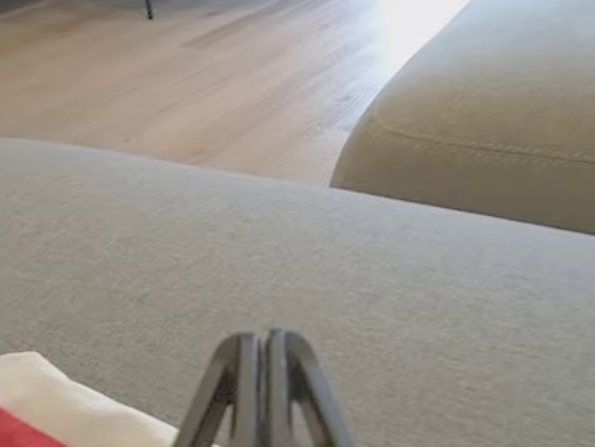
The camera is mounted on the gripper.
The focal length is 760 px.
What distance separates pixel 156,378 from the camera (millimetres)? ~277 mm
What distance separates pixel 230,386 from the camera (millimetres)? ~93 mm
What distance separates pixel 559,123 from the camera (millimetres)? ~554 mm
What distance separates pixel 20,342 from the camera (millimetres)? ~304 mm
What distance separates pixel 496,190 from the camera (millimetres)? ~552 mm
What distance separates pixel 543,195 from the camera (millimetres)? ~538 mm
